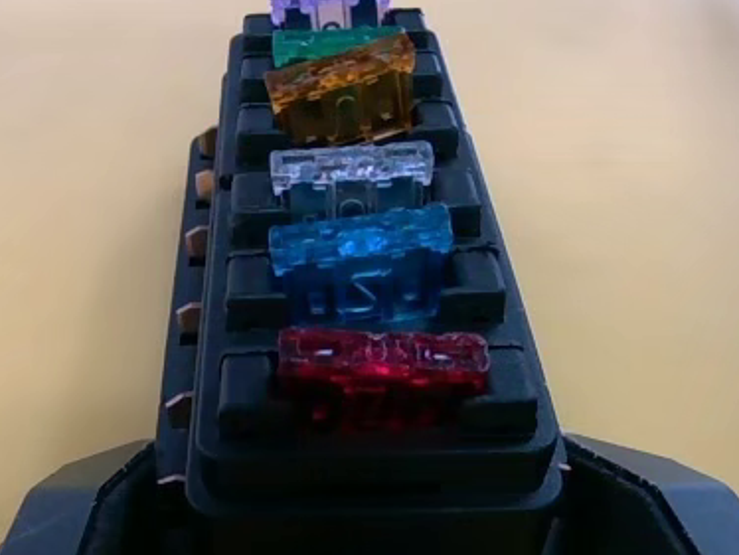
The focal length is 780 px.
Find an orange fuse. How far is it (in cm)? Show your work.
Location: (346, 97)
Edge pixels: (277, 118), (410, 80)
Size in pixels = √((410 - 277)² + (118 - 80)²) = 138 px
Real size ≈ 2.2 cm
Distance from the camera = focal length × real size / size in pixels = 780 × 2.2 / 138 = 12.4 cm
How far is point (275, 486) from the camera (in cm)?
7.8
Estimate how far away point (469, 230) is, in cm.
10.6
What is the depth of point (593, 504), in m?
0.083
